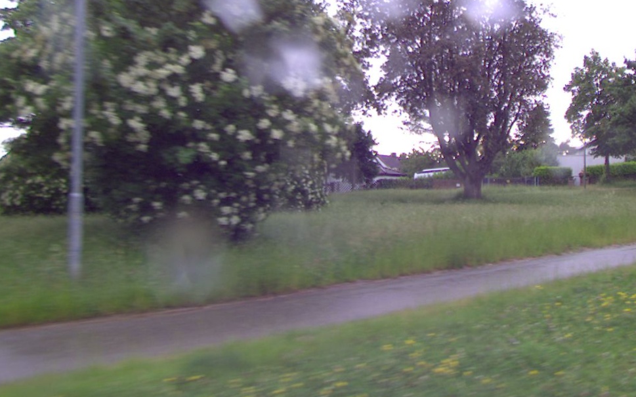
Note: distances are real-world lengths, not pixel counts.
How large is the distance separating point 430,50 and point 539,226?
677 inches

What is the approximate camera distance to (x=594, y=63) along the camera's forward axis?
4620 cm

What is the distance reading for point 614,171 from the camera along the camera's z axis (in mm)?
56107

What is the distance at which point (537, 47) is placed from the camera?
1154 inches

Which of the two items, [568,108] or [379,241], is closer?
[379,241]

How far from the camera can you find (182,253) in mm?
8395

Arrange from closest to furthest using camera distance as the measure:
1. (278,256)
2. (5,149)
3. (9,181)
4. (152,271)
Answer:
(152,271)
(278,256)
(5,149)
(9,181)

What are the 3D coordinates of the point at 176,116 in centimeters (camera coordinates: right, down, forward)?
(-187, -107, 888)

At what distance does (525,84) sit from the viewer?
92.2ft

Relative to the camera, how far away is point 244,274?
7.72 m

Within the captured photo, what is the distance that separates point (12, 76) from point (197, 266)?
7.57m

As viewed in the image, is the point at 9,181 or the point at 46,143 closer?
the point at 46,143

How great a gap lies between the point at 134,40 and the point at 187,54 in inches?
38.0

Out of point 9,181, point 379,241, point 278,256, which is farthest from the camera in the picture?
point 9,181

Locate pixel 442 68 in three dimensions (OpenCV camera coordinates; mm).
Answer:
(5506, -5549, 28223)

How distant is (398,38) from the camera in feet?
97.8

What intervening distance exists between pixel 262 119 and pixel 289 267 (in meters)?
2.30

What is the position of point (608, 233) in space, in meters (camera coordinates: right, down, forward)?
(6.04, 0.71, 13.10)

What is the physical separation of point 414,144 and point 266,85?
56.7 metres

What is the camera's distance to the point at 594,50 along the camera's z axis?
151ft

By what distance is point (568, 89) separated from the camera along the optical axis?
157 feet

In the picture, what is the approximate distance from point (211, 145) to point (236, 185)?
1047 mm

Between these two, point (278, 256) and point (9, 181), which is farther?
point (9, 181)
